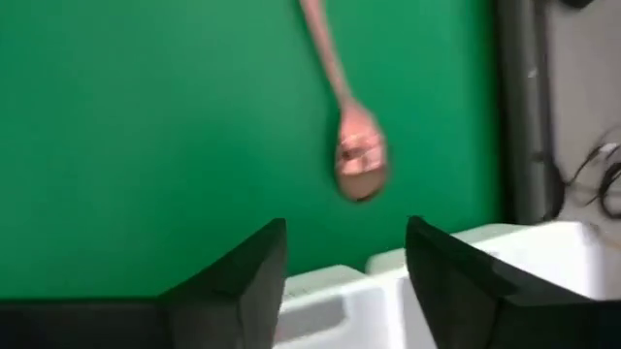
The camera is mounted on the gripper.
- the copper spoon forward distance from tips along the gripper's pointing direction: 8.5 cm
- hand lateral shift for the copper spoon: right 1.9 cm
